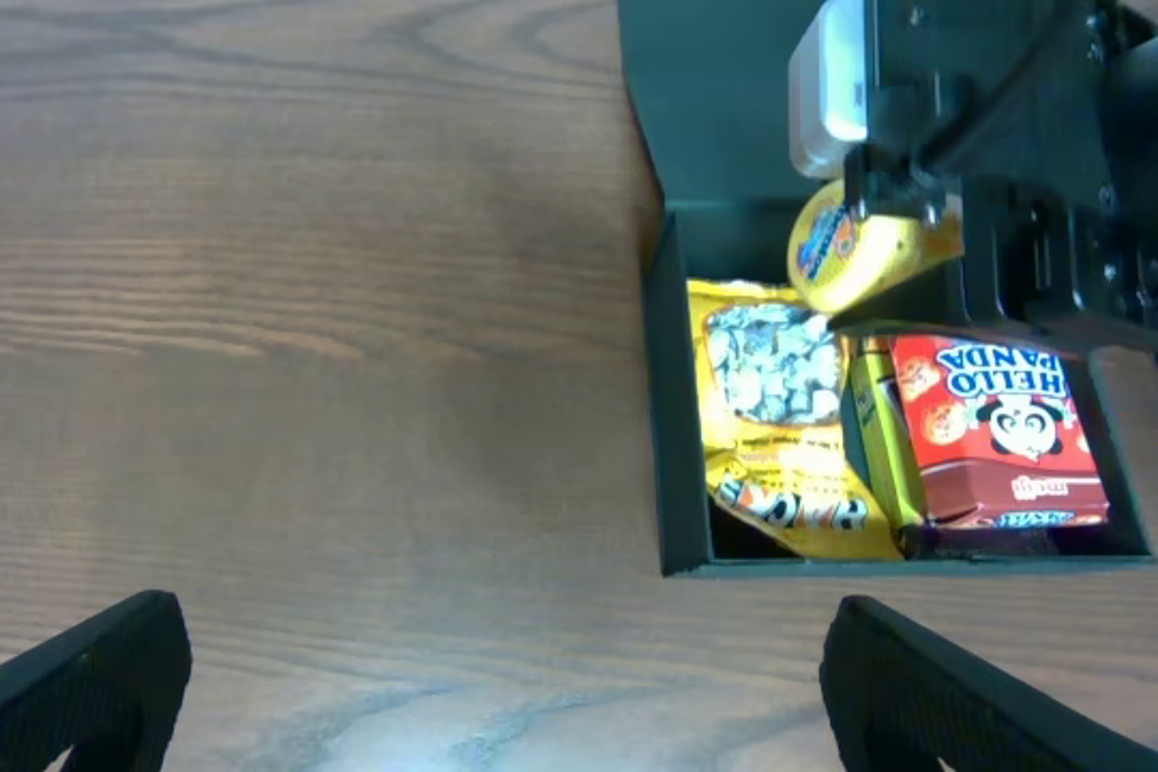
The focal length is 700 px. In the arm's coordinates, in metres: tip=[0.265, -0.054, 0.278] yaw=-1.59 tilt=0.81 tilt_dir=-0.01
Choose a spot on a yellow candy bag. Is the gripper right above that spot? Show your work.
Yellow candy bag: at (773, 357)
Going straight down, the gripper lands at: (498, 639)
Gap right in the picture ≈ 0.146 m
Gap up in the picture ≈ 0.146 m
Picture right, in the arm's axes = (cos(yaw), sin(yaw)) = (cos(-1.59), sin(-1.59)) = (-0.019, -1.000)
Picture up, in the arm's axes = (-sin(yaw), cos(yaw)) = (1.000, -0.019)
Move = gap right × picture right + gap up × picture up = 0.146 × (-0.019, -1.000) + 0.146 × (1.000, -0.019) = (0.143, -0.149) m
Goal = tip + move = (0.265, -0.054) + (0.143, -0.149) = (0.408, -0.203) m
Length of the move = √(0.143² + (-0.149)²) = 0.207 m
Lined up (within 0.02 m)? 0.207 ≥ 0.02, so no
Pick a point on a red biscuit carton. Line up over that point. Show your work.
Red biscuit carton: at (1000, 447)
Going straight down, the gripper lands at: (498, 639)
Gap right in the picture ≈ 0.226 m
Gap up in the picture ≈ 0.084 m
Picture right, in the arm's axes = (cos(yaw), sin(yaw)) = (cos(-1.59), sin(-1.59)) = (-0.019, -1.000)
Picture up, in the arm's axes = (-sin(yaw), cos(yaw)) = (1.000, -0.019)
Move = gap right × picture right + gap up × picture up = 0.226 × (-0.019, -1.000) + 0.084 × (1.000, -0.019) = (0.080, -0.228) m
Goal = tip + move = (0.265, -0.054) + (0.080, -0.228) = (0.345, -0.282) m
Length of the move = √(0.080² + (-0.228)²) = 0.242 m
Lined up to begin with (within 0.02 m)? 0.242 ≥ 0.02, so no
